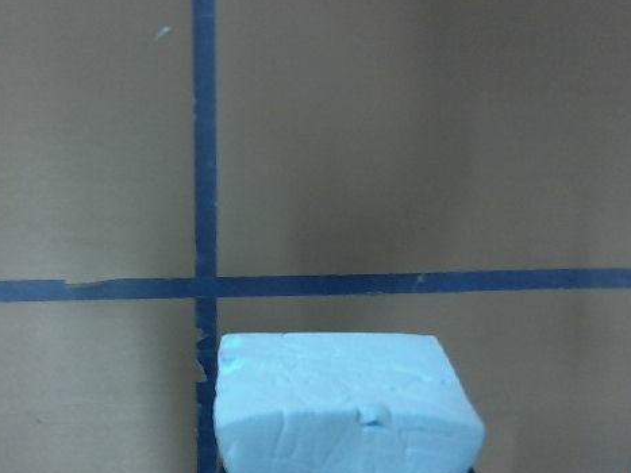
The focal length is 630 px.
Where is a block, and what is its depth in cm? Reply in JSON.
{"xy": [346, 430], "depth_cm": 13.0}
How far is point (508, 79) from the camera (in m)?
0.283
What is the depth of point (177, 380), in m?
0.297
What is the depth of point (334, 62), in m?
0.277
